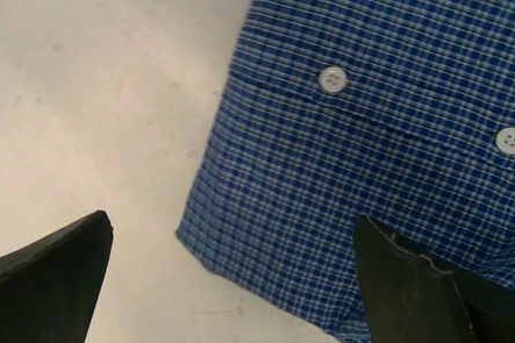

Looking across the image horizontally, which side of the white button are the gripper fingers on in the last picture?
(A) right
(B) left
(B) left
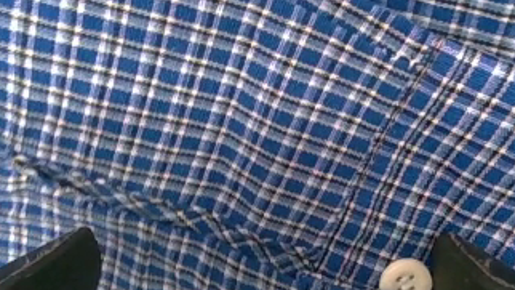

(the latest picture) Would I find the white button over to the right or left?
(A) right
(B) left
(A) right
